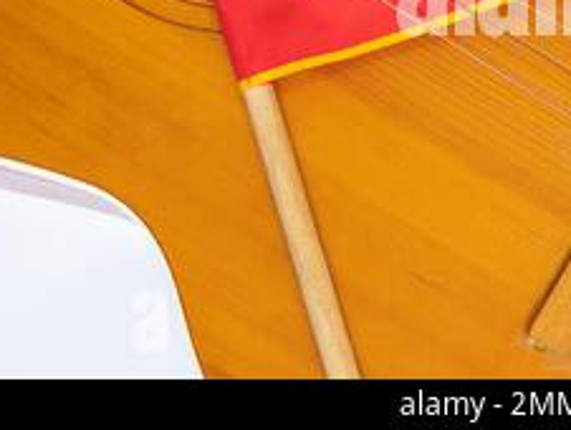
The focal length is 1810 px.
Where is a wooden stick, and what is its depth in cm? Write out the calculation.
Location: (301, 233)
Endpoints: (256, 87), (344, 378)
Size in the image = √((344 − 256)² + (378 − 87)²) = 304 px
Physical size ≈ 9.4 cm
Depth = focal length × physical size / size in the image = 1810 × 9.4 / 304 = 56.0 cm
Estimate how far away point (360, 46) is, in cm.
56.0
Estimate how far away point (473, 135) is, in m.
0.563
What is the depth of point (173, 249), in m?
0.567
